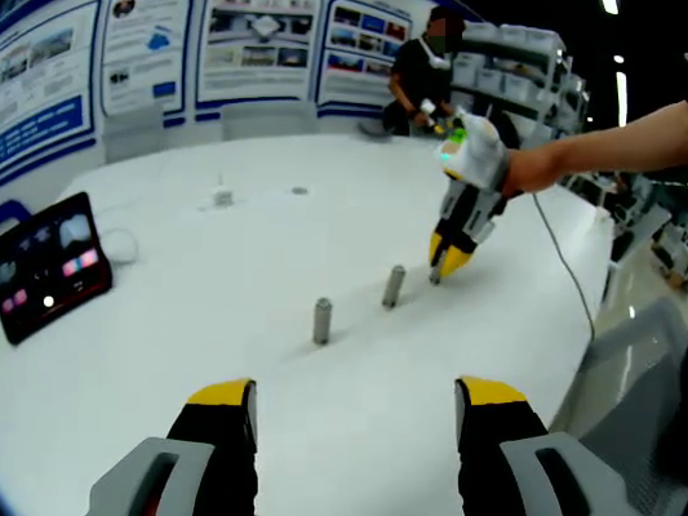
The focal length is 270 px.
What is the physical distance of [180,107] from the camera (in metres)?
1.508

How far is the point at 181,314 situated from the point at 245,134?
2.995 ft

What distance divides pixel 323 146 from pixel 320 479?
0.969 meters

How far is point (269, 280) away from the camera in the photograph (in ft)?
1.108

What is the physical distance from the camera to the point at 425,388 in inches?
9.26

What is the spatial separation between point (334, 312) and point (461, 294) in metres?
0.181

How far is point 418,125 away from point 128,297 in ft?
5.266

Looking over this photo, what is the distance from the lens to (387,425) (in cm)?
20.4

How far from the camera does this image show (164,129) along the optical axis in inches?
60.55

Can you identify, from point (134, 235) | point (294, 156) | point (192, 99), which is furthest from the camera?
point (192, 99)

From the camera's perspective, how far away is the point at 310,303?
31.5 cm

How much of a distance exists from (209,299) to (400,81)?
1.645m

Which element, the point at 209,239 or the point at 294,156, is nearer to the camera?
the point at 209,239

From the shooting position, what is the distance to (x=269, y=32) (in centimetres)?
148.9

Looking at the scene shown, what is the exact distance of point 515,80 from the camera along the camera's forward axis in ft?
5.647

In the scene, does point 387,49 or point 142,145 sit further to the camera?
point 387,49

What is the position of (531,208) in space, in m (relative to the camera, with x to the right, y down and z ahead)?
(0.610, -0.161, 0.734)

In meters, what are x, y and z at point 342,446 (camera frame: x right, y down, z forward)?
(-0.002, 0.154, 0.184)

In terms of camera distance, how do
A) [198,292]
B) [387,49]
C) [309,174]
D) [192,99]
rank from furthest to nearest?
[387,49] → [192,99] → [309,174] → [198,292]

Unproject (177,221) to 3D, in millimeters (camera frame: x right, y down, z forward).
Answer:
(-301, -65, 426)

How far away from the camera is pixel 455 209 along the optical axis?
1.086 feet

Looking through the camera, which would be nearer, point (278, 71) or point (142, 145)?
point (142, 145)

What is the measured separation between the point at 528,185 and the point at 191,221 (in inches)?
20.40
